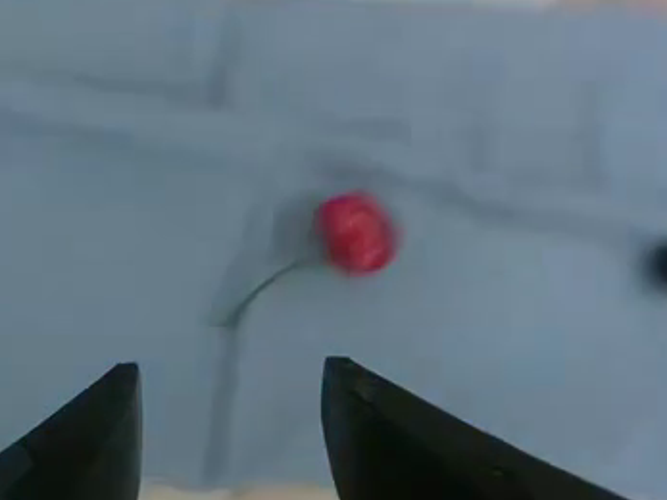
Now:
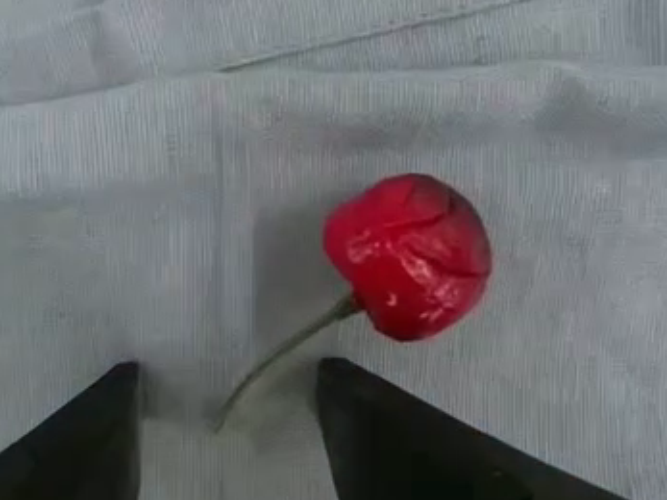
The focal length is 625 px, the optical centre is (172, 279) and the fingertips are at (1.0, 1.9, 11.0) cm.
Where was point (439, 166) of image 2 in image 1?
[377, 195]
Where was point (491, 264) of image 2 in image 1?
[398, 246]
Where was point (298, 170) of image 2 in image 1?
[307, 182]
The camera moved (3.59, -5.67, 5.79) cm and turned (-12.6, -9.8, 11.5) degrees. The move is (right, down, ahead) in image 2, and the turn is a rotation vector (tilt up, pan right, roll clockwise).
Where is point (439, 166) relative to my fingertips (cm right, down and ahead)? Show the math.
In image 1: (377, 195)
Lens distortion: small
With the camera's turn undone = (377, 195) rotated by (12.6, 9.8, -11.5) degrees = (483, -21)
Disparity in y = -21 - 166 = -187 px
Pixels from centre = -21 - 279 = -300 px
Depth = (focal length * move down - pixels from centre * move ahead) / disparity = (625 * (-5.67) - (-300) * 5.79) / (-187) = (-3543.75 - (-1737)) / (-187) = -1806.75 / (-187) = 9.7 cm
Right of the camera = (x - centre x) * depth / focal length = (439 - 172) * 9.7 / 625 = 4.1 cm
Down from the camera = (y - centre y) * depth / focal length = (166 - 279) * 9.7 / 625 = -1.8 cm
From the fingertips = (right, down, depth) - fingertips = (4.1, -1.8, 9.7) - (1.0, 1.9, 11.0) = (3.1, -3.7, -1.3) cm
Between the fingers? no
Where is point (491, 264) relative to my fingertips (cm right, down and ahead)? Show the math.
In image 1: (398, 246)
Lens distortion: small
With the camera's turn undone = (398, 246) rotated by (12.6, 9.8, -11.5) degrees = (514, 33)
Disparity in y = 33 - 264 = -231 px
Pixels from centre = 33 - 279 = -246 px
Depth = (focal length * move down - pixels from centre * move ahead) / disparity = (625 * (-5.67) - (-246) * 5.79) / (-231) = (-3543.75 - (-1424.34)) / (-231) = -2119.41 / (-231) = 9.2 cm
Right of the camera = (x - centre x) * depth / focal length = (491 - 172) * 9.2 / 625 = 4.7 cm
Down from the camera = (y - centre y) * depth / focal length = (264 - 279) * 9.2 / 625 = -0.2 cm
From the fingertips = (right, down, depth) - fingertips = (4.7, -0.2, 9.2) - (1.0, 1.9, 11.0) = (3.7, -2.1, -1.8) cm
Between the fingers? no
